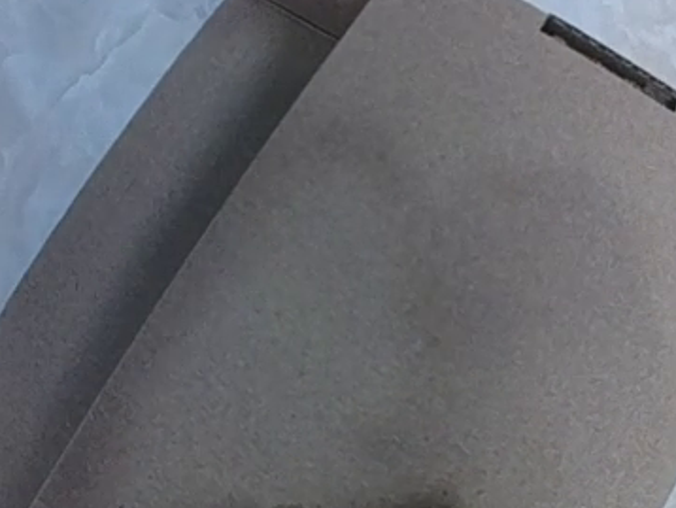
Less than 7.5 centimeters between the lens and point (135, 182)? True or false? False
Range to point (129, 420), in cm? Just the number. 10.0
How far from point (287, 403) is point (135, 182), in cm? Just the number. 8.6
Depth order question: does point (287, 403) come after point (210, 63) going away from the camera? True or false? False
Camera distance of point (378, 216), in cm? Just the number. 10.6
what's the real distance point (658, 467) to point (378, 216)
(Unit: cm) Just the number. 6.2
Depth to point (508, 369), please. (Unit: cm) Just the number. 10.1
